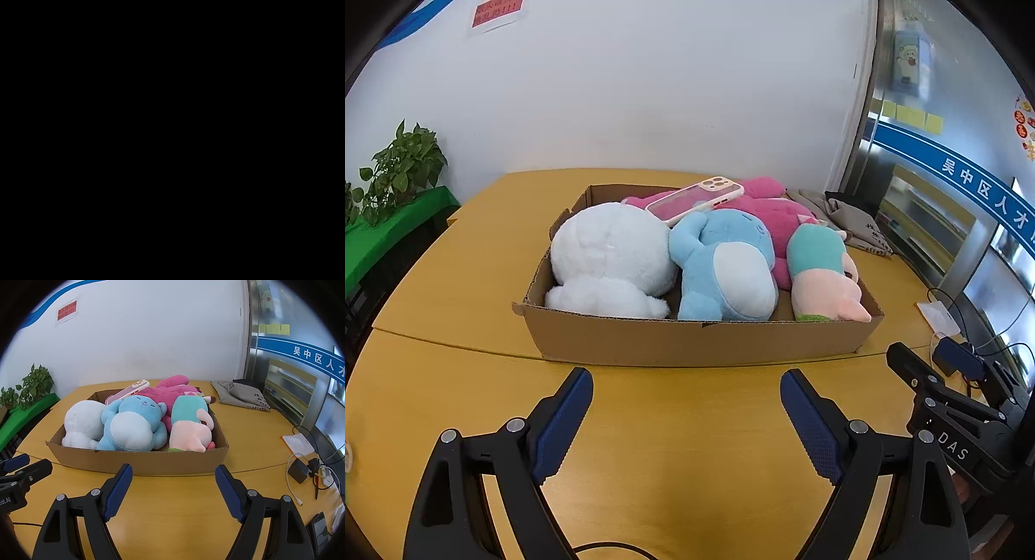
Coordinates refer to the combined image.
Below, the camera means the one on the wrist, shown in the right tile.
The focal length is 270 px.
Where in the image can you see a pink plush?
[776,215]

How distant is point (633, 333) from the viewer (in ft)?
0.78

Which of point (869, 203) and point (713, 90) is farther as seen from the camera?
point (869, 203)

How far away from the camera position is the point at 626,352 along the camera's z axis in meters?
0.26

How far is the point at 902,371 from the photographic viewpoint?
0.12 metres

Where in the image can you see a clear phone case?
(695, 201)

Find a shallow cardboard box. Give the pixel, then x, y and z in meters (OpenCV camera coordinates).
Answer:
(690,345), at (0.004, 0.048, 0.263)

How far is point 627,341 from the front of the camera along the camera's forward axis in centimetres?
25.0

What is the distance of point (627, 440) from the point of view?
22.6 cm

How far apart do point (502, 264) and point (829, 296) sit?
521 millimetres

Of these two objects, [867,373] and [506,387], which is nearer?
[506,387]

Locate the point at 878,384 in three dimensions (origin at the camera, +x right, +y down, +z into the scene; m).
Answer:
(0.287, 0.131, 0.306)

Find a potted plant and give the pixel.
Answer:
(397, 172)

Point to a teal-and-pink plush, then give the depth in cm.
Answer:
(820, 267), 32.7 cm

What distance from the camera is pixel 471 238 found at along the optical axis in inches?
16.97

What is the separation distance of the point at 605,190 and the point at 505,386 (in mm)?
386

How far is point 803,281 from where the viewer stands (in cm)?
33.8

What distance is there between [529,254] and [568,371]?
26.4cm

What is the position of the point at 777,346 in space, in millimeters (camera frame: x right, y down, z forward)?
(104, 57, 287)

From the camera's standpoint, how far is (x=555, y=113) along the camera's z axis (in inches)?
26.22

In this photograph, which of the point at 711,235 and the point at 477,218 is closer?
the point at 711,235

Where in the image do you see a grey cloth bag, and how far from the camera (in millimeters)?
(850, 220), 680 millimeters

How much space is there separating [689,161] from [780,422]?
0.88 metres
